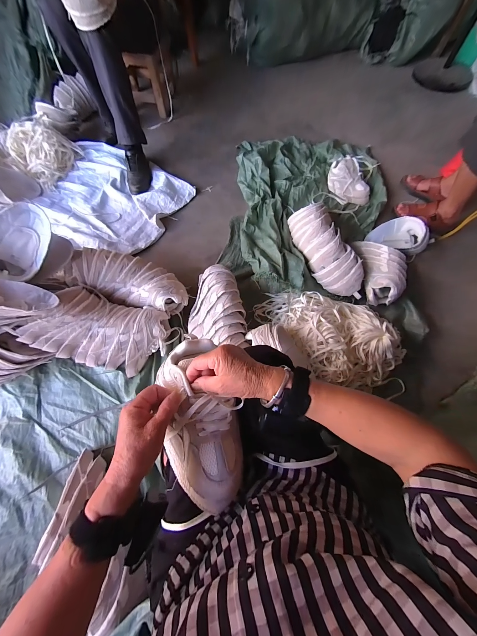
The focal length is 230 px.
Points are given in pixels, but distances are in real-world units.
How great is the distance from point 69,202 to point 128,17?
2.939 feet

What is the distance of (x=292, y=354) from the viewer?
795 millimetres

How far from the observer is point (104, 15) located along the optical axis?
0.817 metres

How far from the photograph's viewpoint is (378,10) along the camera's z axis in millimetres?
1623

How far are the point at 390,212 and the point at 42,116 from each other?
73.72 inches

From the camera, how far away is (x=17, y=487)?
0.663m

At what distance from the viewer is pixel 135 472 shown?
268 mm

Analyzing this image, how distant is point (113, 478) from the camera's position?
262mm

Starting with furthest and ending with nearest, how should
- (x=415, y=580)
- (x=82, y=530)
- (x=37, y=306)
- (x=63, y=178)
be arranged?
1. (x=63, y=178)
2. (x=37, y=306)
3. (x=82, y=530)
4. (x=415, y=580)

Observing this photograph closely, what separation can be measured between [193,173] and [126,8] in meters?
0.704

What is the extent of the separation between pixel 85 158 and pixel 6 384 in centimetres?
117.1

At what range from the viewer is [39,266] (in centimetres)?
69.1

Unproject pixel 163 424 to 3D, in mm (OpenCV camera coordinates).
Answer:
(-98, 140, 300)

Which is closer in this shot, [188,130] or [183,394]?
[183,394]

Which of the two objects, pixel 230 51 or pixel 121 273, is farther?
pixel 230 51

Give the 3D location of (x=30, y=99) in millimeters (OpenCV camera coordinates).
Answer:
(-1122, -1178, 1228)

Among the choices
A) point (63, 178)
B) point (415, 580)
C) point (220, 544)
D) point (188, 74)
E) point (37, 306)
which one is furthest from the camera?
point (188, 74)

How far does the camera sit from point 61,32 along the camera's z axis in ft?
2.866

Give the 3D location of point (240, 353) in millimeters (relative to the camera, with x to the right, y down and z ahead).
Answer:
(3, 51, 329)

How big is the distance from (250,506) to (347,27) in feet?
9.385

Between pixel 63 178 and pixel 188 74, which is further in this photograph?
pixel 188 74

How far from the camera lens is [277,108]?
1.599m

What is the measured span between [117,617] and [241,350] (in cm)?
65.0
